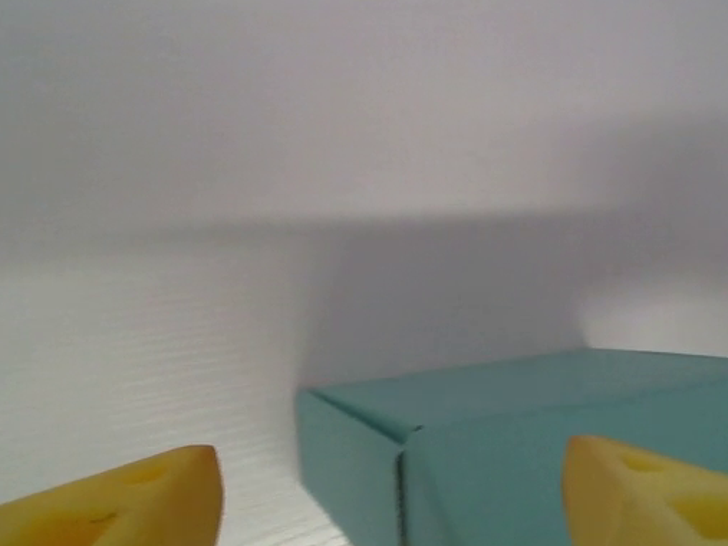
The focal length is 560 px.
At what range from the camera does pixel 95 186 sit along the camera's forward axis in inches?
8.18

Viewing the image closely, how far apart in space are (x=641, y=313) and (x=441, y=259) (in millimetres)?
123

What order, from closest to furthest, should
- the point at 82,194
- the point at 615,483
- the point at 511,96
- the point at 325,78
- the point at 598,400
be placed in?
the point at 615,483 → the point at 598,400 → the point at 82,194 → the point at 325,78 → the point at 511,96

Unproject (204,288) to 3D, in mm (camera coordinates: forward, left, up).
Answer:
(219, 62, -6)

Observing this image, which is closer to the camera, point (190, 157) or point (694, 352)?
point (190, 157)

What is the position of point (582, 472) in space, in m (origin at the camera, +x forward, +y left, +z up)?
(0.084, -0.033, -0.030)

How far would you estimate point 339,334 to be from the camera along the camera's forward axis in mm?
237

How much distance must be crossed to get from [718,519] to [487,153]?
22.1 cm

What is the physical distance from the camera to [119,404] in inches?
8.07

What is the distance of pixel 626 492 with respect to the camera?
7.1 centimetres

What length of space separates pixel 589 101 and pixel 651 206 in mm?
68

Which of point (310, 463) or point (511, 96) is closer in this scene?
point (310, 463)

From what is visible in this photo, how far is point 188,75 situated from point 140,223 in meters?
0.063

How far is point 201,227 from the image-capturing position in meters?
0.221

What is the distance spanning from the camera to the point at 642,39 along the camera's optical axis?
12.49 inches

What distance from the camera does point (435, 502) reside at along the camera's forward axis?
121 millimetres

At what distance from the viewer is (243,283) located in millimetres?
225
